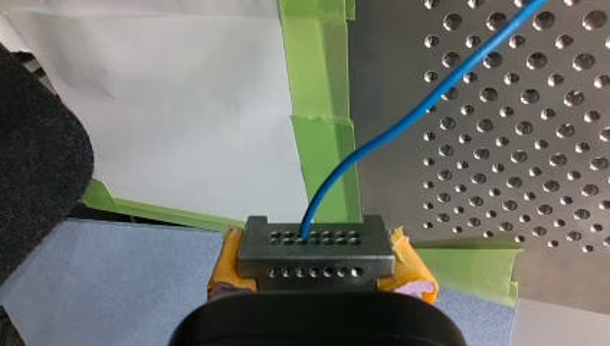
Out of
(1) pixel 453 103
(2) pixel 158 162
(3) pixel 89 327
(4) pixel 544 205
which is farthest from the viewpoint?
(3) pixel 89 327

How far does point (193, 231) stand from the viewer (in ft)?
1.490

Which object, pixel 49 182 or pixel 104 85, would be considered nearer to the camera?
pixel 104 85

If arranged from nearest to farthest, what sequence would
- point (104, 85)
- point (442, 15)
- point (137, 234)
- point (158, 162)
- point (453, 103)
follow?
point (442, 15) < point (453, 103) < point (104, 85) < point (158, 162) < point (137, 234)

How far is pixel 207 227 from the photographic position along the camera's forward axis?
1.462 ft

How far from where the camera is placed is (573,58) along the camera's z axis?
20.9cm

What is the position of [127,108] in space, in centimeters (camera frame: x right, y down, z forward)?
(-15.1, -6.4, 36.4)

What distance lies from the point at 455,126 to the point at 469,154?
2.3 cm

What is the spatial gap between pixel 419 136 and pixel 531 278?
0.485ft

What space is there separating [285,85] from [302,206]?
0.385ft

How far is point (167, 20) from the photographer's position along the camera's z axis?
0.285m

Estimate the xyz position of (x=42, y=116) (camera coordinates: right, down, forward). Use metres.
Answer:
(-0.243, -0.063, 0.400)

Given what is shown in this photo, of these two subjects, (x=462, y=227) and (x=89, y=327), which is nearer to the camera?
(x=462, y=227)

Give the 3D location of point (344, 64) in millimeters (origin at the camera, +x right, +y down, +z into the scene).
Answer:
(22, -71, 255)

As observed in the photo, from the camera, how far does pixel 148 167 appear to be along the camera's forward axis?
0.410 meters

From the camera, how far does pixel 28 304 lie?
582 mm

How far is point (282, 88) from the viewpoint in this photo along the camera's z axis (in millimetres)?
285

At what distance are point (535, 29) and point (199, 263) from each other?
38.7 cm

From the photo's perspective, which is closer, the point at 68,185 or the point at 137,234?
the point at 68,185

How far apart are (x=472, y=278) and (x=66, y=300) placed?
1.651ft

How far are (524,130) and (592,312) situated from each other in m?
0.172

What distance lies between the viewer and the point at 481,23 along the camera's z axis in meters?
0.213

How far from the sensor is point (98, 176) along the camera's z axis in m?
0.456
